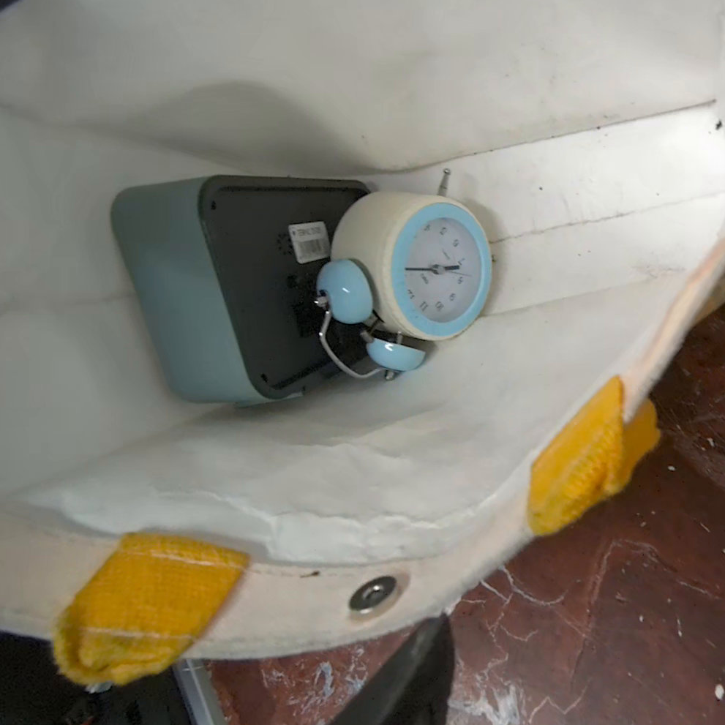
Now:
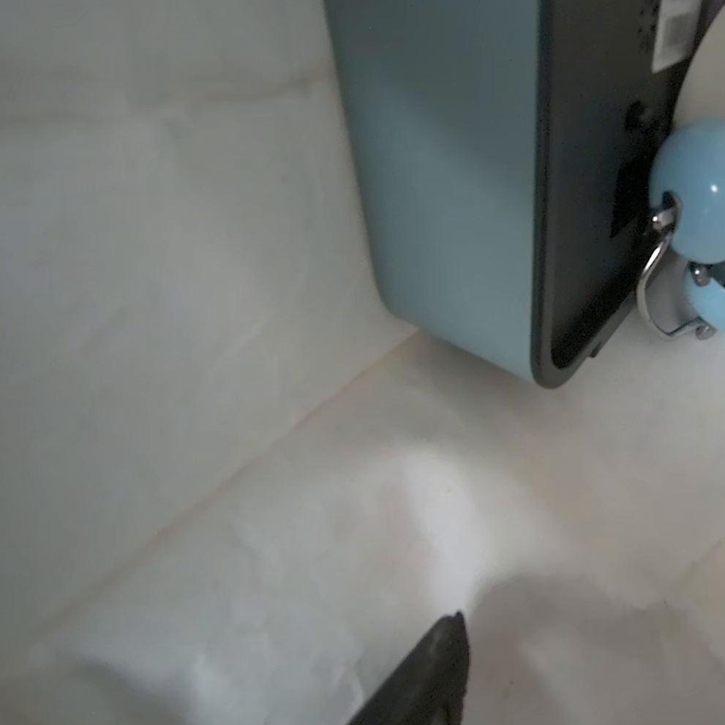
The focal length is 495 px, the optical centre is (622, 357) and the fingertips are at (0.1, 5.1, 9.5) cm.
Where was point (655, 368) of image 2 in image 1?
[376, 403]
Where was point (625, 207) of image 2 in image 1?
[306, 323]
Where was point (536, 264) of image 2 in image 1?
[240, 346]
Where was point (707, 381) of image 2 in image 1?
[407, 395]
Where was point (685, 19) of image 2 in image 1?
[316, 241]
